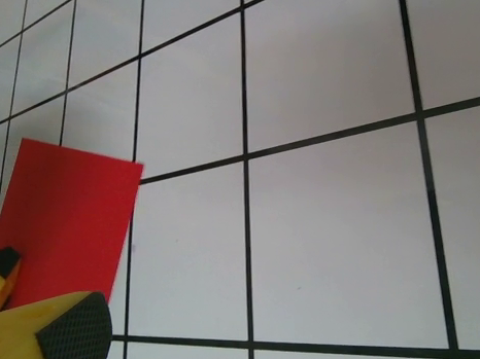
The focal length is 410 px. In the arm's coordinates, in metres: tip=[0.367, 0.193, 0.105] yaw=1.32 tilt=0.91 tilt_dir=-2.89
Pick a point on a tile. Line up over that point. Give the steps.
Tile: pixel (328, 58)
Where the gripper would land: (421, 296)
Offset right in the image ~ -0.034 m
Offset up in the image ~ 0.121 m
Image right, in the arm's axes = (cos(yaw), sin(yaw)) = (cos(1.32), sin(1.32)) = (0.248, 0.969)
Image up, in the arm's axes = (-sin(yaw), cos(yaw)) = (-0.969, 0.248)
Move = offset right * image right + offset up * image up = -0.034 * (0.248, 0.969) + 0.121 * (-0.969, 0.248) = (-0.126, -0.003) m
Target = tip + move = (0.367, 0.193) + (-0.126, -0.003) = (0.241, 0.190) m
Distance to move = sqrt((-0.126)**2 + (-0.003)**2) = 0.126 m
Lined up before the move (within 0.02 m)? 0.126 >= 0.02, so no
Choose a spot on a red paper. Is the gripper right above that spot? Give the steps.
Red paper: pixel (69, 203)
Where the gripper would land: (421, 296)
Offset right in the image ~ -0.267 m
Offset up in the image ~ 0.071 m
Image right, in the arm's axes = (cos(yaw), sin(yaw)) = (cos(1.32), sin(1.32)) = (0.248, 0.969)
Image up, in the arm's axes = (-sin(yaw), cos(yaw)) = (-0.969, 0.248)
Move = offset right * image right + offset up * image up = -0.267 * (0.248, 0.969) + 0.071 * (-0.969, 0.248) = (-0.135, -0.241) m
Target = tip + move = (0.367, 0.193) + (-0.135, -0.241) = (0.232, -0.048) m
Distance to move = sqrt((-0.135)**2 + (-0.241)**2) = 0.276 m
Lined up (within 0.02 m)? 0.276 >= 0.02, so no
